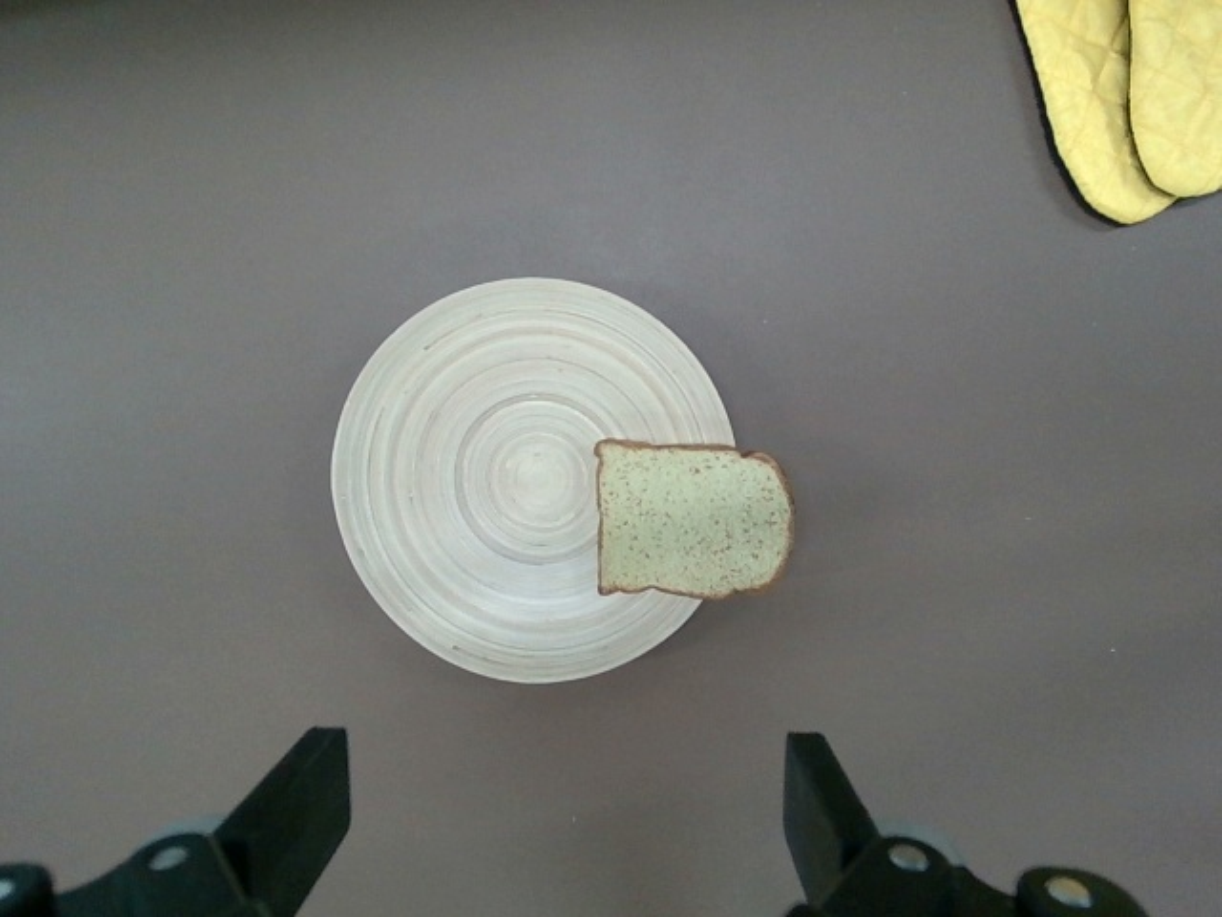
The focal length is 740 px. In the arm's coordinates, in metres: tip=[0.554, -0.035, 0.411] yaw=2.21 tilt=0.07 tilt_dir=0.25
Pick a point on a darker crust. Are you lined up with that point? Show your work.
Darker crust: pixel (625, 444)
Where the gripper would land: (617, 470)
Offset right in the picture ≈ 0.006 m
Offset up in the picture ≈ 0.018 m
Picture right, in the arm's axes = (cos(yaw), sin(yaw)) = (cos(2.21), sin(2.21)) = (-0.597, 0.803)
Picture up, in the arm's axes = (-sin(yaw), cos(yaw)) = (-0.803, -0.597)
Move = offset right × picture right + offset up × picture up = 0.006 × (-0.597, 0.803) + 0.018 × (-0.803, -0.597) = (-0.018, -0.006) m
Goal = tip + move = (0.554, -0.035) + (-0.018, -0.006) = (0.536, -0.041) m
Distance to move = √((-0.018)² + (-0.006)²) = 0.019 m
Lined up (within 0.02 m)? 0.019 < 0.02, so yes
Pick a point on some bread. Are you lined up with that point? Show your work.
Bread: pixel (694, 516)
Where the gripper would land: (617, 470)
Offset right in the picture ≈ 0.054 m
Offset up in the picture ≈ -0.031 m
Picture right, in the arm's axes = (cos(yaw), sin(yaw)) = (cos(2.21), sin(2.21)) = (-0.597, 0.803)
Picture up, in the arm's axes = (-sin(yaw), cos(yaw)) = (-0.803, -0.597)
Move = offset right × picture right + offset up × picture up = 0.054 × (-0.597, 0.803) + (-0.031) × (-0.803, -0.597) = (-0.007, 0.062) m
Goal = tip + move = (0.554, -0.035) + (-0.007, 0.062) = (0.547, 0.027) m
Distance to move = √((-0.007)² + 0.062²) = 0.062 m
Lined up (within 0.02 m)? 0.062 ≥ 0.02, so no
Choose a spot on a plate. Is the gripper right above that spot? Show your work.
Plate: pixel (472, 421)
Where the gripper would land: (617, 470)
Offset right in the picture ≈ -0.110 m
Offset up in the picture ≈ 0.037 m
Picture right, in the arm's axes = (cos(yaw), sin(yaw)) = (cos(2.21), sin(2.21)) = (-0.597, 0.803)
Picture up, in the arm's axes = (-sin(yaw), cos(yaw)) = (-0.803, -0.597)
Move = offset right × picture right + offset up × picture up = -0.110 × (-0.597, 0.803) + 0.037 × (-0.803, -0.597) = (0.036, -0.110) m
Goal = tip + move = (0.554, -0.035) + (0.036, -0.110) = (0.590, -0.145) m
Distance to move = √(0.036² + (-0.110)²) = 0.116 m
Lined up (within 0.02 m)? 0.116 ≥ 0.02, so no
